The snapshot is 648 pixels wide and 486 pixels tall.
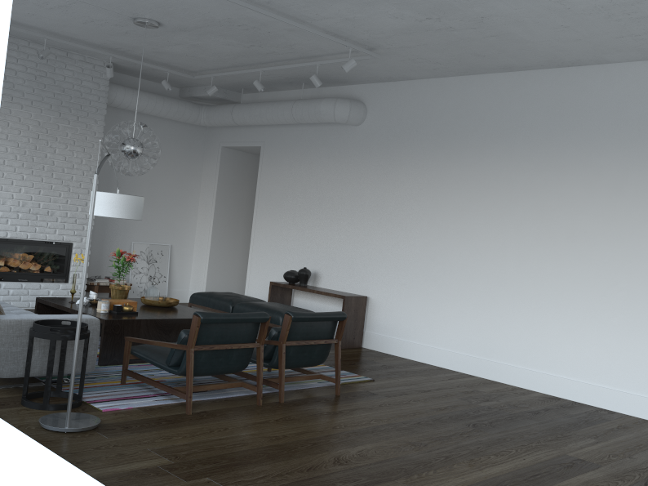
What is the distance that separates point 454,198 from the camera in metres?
7.92

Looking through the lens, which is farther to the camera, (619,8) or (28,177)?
(28,177)

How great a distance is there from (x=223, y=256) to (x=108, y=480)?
25.1 feet

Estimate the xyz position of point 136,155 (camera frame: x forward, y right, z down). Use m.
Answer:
(7.05, -1.80, -0.84)

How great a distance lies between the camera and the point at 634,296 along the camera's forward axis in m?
6.44

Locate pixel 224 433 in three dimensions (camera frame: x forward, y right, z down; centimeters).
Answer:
(468, -63, 121)

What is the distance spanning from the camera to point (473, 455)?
472cm

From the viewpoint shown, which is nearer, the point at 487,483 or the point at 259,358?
the point at 487,483

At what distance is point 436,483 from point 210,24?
4.91m

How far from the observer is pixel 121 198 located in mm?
6037

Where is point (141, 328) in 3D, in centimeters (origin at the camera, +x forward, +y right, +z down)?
(645, -159, 75)

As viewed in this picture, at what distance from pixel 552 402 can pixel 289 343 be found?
2.65m

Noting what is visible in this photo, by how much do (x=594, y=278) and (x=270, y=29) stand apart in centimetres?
391

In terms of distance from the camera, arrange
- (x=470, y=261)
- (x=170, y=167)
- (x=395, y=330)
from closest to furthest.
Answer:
(x=470, y=261), (x=395, y=330), (x=170, y=167)

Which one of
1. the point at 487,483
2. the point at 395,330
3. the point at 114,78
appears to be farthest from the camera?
the point at 114,78

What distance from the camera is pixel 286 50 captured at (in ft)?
25.4

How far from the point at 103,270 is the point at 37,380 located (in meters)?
4.90

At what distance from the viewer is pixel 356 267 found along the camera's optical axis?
29.2ft

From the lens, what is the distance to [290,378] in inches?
235

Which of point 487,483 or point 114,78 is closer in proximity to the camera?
point 487,483

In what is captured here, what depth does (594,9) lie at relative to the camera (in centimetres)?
531

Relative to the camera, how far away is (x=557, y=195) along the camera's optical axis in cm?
704

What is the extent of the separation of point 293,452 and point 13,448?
237cm
